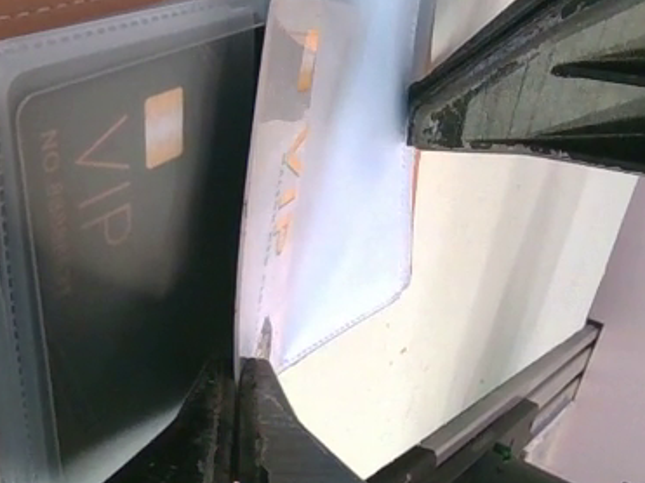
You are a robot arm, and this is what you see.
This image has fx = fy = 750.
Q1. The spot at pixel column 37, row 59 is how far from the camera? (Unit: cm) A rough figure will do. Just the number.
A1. 9

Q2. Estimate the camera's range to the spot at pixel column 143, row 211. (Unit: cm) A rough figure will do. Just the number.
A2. 11

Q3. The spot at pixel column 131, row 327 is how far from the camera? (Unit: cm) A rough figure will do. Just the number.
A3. 12

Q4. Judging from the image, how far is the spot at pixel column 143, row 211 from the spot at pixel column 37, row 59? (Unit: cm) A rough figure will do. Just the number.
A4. 3

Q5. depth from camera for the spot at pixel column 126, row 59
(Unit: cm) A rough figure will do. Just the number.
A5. 10

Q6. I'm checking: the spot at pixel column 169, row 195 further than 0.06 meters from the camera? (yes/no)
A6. yes

